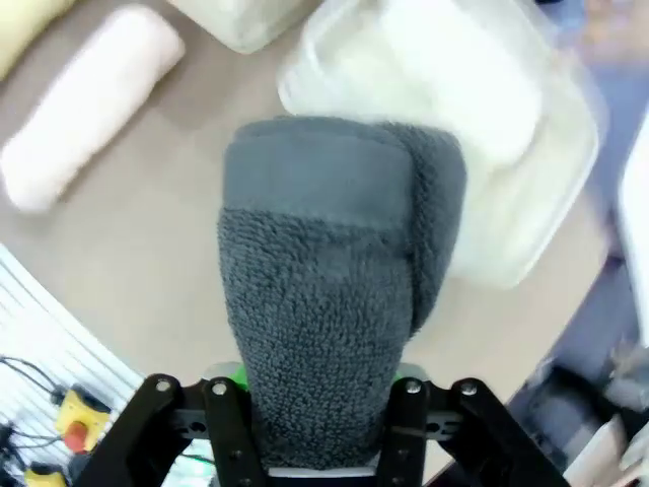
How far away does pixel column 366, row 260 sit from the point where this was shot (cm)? 8.5 centimetres
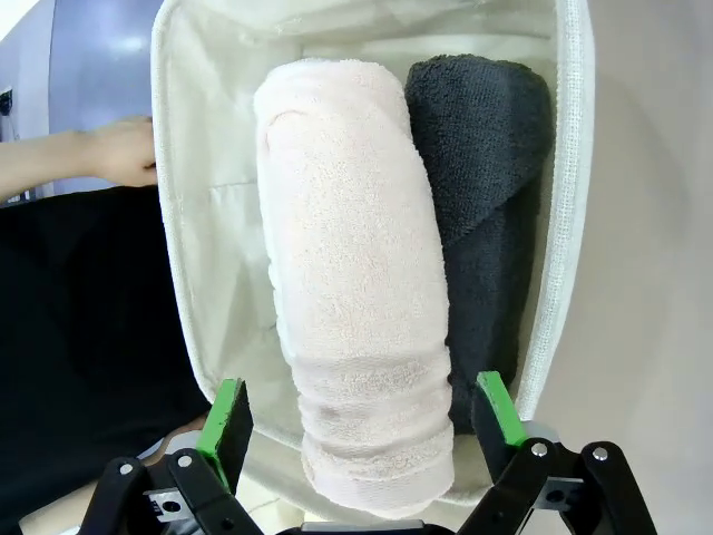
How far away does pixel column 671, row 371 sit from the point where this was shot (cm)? 22.0 centimetres
